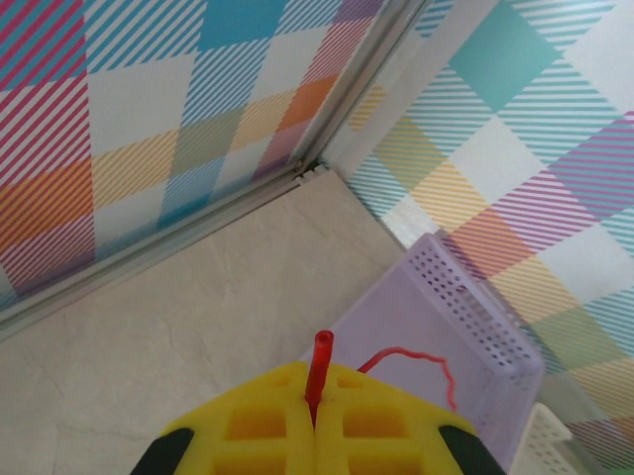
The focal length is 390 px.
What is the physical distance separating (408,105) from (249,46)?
10.67 inches

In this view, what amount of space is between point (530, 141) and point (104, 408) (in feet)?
1.801

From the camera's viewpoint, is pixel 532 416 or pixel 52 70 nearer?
pixel 52 70

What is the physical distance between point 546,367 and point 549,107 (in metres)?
0.354

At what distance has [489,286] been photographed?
0.587m

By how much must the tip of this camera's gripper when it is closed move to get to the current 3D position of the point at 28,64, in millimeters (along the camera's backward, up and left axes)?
(-125, 134, 161)

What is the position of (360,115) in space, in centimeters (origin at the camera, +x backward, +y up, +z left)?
(-59.6, 19.0, -7.5)

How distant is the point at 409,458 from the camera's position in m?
0.058

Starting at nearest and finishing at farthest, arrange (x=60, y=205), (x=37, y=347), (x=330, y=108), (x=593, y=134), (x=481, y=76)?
(x=60, y=205) → (x=37, y=347) → (x=593, y=134) → (x=481, y=76) → (x=330, y=108)

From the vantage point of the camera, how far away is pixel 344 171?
2.195 ft

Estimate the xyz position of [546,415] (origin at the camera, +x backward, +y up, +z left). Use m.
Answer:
(-0.503, -0.231, -0.307)

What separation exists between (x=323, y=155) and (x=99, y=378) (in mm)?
472

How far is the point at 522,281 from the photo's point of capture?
0.549 metres

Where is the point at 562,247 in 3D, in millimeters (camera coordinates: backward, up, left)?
(-491, -12, -319)

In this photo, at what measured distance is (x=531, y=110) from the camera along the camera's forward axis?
44.3cm

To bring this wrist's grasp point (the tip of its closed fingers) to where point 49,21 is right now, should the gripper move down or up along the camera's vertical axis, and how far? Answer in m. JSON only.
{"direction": "up", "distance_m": 0.152}

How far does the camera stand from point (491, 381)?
590 mm

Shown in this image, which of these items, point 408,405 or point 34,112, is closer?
point 408,405

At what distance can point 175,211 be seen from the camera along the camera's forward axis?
0.532 m

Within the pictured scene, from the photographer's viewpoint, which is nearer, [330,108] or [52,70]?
[52,70]

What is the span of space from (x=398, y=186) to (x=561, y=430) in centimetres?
39.8

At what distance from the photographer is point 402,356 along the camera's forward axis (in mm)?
548

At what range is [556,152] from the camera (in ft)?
1.463

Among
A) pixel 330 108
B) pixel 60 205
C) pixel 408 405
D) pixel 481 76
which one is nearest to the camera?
pixel 408 405

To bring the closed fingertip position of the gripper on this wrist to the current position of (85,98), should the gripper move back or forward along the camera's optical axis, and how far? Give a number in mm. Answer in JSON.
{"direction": "forward", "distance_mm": 173}

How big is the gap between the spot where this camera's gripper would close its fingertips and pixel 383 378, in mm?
463

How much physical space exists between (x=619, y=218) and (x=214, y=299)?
479mm
